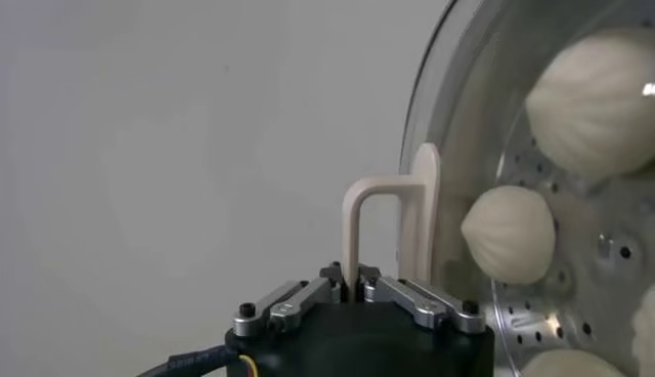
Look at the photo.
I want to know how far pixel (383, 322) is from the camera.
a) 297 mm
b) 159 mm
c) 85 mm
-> b
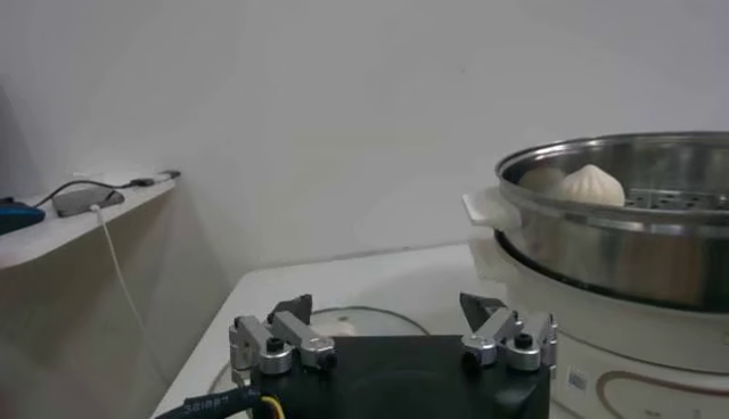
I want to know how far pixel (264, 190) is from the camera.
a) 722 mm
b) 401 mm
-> a
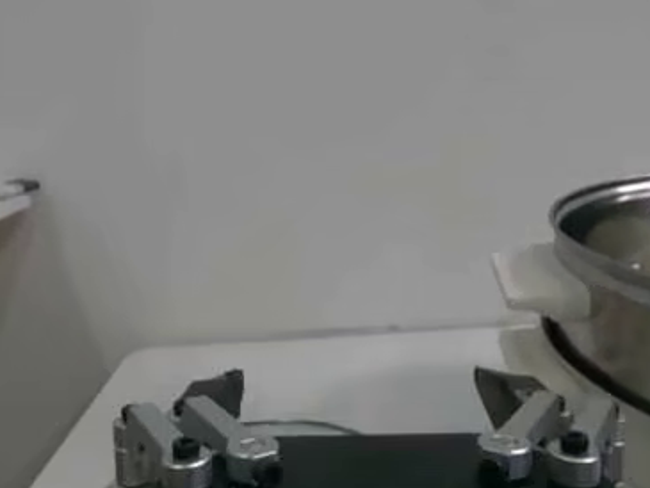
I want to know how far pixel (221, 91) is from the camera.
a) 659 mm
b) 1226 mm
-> a
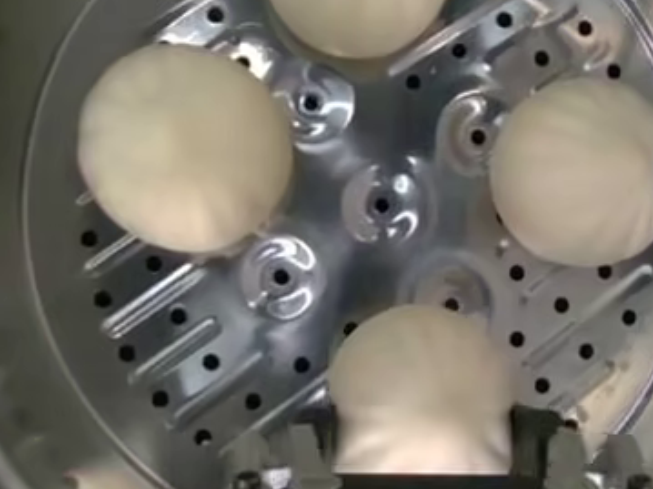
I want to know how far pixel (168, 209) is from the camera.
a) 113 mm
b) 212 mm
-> b
